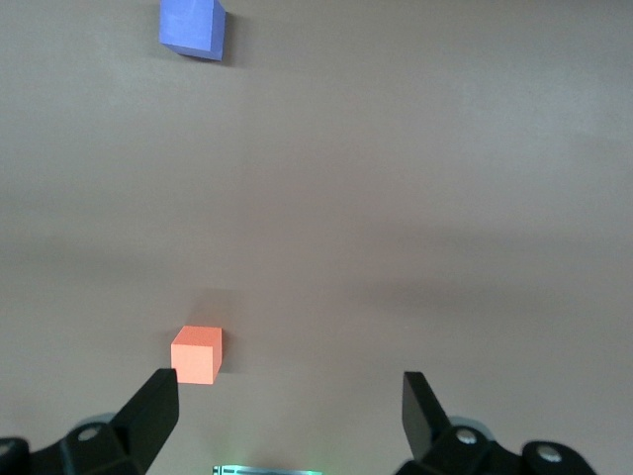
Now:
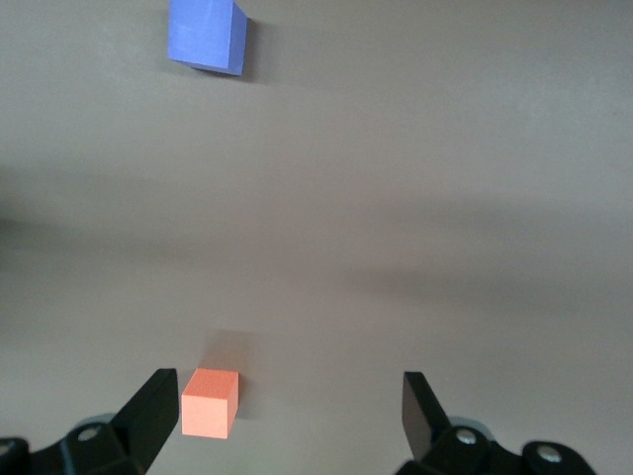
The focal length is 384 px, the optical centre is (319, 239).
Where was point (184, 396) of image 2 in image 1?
[173, 346]
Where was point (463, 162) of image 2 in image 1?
[411, 133]
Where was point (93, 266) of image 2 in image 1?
[89, 233]
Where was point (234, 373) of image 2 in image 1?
[218, 329]
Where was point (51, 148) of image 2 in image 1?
[52, 125]
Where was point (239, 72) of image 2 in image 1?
[219, 57]
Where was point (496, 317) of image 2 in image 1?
[446, 269]
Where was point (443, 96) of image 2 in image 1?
[392, 77]
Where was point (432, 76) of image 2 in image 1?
[382, 61]
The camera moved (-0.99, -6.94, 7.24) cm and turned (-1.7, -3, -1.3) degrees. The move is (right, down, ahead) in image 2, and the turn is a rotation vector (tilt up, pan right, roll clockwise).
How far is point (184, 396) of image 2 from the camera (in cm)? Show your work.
Same point in image 1: (173, 346)
Lens distortion: small
Without the rotation = (173, 346) rotated by (1.7, 3, 1.3) degrees = (194, 329)
Parallax in y = 329 - 396 = -67 px
Pixels from centre = 329 - 239 = 90 px
Depth = (focal length * move down - pixels from centre * move ahead) / parallax = (384 * (-6.94) - 90 * 7.24) / (-67) = (-2664.96 - 651.6) / (-67) = -3316.56 / (-67) = 49.5 cm
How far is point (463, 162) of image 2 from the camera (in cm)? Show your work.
Same point in image 1: (411, 133)
Lens distortion: small
Without the rotation = (411, 133) rotated by (1.7, 3, 1.3) degrees = (436, 121)
Parallax in y = 121 - 162 = -41 px
Pixels from centre = 121 - 239 = -118 px
Depth = (focal length * move down - pixels from centre * move ahead) / parallax = (384 * (-6.94) - (-118) * 7.24) / (-41) = (-2664.96 - (-854.32)) / (-41) = -1810.64 / (-41) = 44.2 cm
